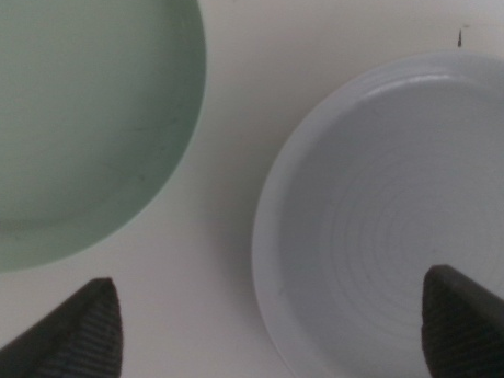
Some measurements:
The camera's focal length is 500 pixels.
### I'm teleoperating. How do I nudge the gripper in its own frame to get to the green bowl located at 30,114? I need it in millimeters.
Left: 109 millimeters, up: 19 millimeters and forward: 124 millimeters

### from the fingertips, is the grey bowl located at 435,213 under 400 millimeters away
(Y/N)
Y

